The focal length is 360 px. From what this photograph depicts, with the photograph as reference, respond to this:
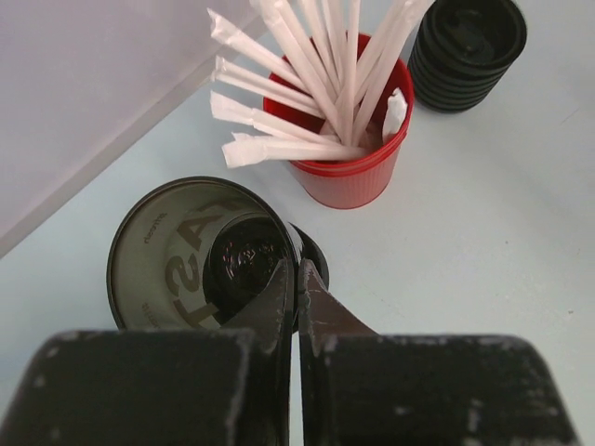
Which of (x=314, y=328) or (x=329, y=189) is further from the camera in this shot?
(x=329, y=189)

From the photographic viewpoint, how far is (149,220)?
171mm

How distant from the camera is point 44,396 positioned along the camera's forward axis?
0.031 meters

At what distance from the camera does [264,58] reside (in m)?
0.251

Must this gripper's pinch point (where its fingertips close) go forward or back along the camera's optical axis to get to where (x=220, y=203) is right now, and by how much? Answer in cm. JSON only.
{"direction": "forward", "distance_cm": 3.9}

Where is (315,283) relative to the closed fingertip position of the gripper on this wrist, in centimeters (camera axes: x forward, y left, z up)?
(-3.6, -0.6, 0.0)

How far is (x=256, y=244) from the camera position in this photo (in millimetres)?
239

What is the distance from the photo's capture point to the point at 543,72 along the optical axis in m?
0.382

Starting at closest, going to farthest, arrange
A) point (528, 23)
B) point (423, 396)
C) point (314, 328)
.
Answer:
point (423, 396) → point (314, 328) → point (528, 23)

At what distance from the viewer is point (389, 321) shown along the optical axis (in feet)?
1.223

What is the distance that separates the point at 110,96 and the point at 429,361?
0.462 meters

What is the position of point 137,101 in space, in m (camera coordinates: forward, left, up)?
(0.436, 0.198, 0.150)

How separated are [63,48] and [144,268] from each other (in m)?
0.274

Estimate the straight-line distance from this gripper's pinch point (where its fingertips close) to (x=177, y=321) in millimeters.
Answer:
83

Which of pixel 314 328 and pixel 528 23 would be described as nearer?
pixel 314 328

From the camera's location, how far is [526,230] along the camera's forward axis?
36.4cm

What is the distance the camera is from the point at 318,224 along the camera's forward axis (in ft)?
1.301

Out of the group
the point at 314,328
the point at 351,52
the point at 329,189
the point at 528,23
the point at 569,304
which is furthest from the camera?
the point at 528,23

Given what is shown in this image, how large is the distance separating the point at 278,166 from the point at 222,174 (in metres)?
0.066

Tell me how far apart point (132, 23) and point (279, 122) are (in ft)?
0.757

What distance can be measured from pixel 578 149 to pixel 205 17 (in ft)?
1.383

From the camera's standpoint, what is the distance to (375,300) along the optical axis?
378mm

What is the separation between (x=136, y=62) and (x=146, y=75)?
25 millimetres

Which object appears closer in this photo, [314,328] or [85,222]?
[314,328]

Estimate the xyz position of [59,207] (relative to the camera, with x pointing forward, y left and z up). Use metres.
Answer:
(0.455, 0.305, 0.023)

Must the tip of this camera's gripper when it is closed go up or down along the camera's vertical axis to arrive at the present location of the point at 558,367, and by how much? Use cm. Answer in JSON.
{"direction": "down", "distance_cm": 11.8}

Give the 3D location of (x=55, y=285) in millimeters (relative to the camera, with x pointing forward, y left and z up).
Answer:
(434, 296, -72)
